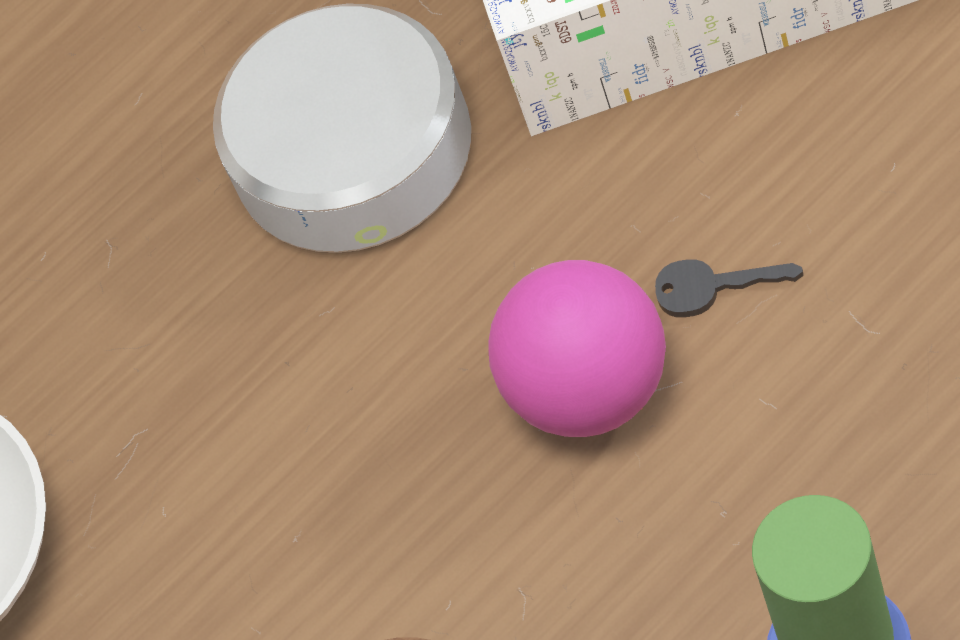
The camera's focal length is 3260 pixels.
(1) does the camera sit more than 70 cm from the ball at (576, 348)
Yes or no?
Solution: Yes
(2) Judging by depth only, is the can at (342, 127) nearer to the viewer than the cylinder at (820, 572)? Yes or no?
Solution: No
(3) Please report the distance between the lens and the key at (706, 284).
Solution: About 107.4 cm
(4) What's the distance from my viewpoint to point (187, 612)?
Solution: About 105.7 cm
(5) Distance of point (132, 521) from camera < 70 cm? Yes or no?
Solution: No
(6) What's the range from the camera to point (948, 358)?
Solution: About 104.5 cm
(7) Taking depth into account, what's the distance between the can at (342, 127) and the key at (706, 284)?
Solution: About 13.5 cm
